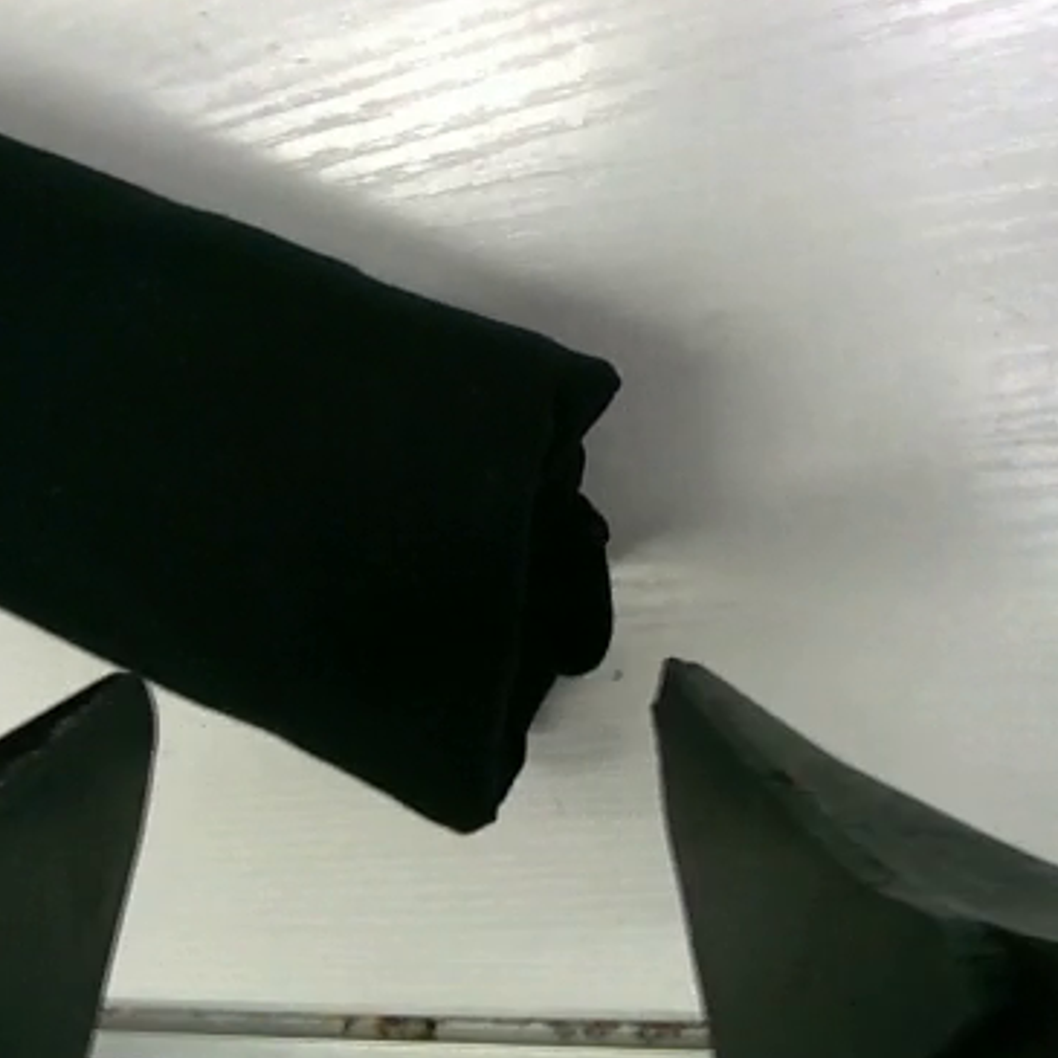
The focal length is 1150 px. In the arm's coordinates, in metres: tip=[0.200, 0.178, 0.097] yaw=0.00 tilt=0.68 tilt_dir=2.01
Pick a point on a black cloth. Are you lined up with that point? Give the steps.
Black cloth: at (279, 482)
Where the gripper would land if it went straight down: (474, 625)
Gap right in the image: about -0.031 m
Gap up in the image: about 0.021 m
Image right, in the arm's axes = (cos(yaw), sin(yaw)) = (cos(0.00), sin(0.00)) = (1.000, 0.000)
Image up, in the arm's axes = (-sin(yaw), cos(yaw)) = (0.000, 1.000)
Move = gap right * image right + gap up * image up = -0.031 * (1.000, 0.000) + 0.021 * (0.000, 1.000) = (-0.031, 0.021) m
New position = tip + move = (0.200, 0.178) + (-0.031, 0.021) = (0.169, 0.199) m
Distance to move = sqrt((-0.031)^2 + 0.021^2) = 0.037 m
Lined up (within 0.02 m)? 0.037 >= 0.02, so no
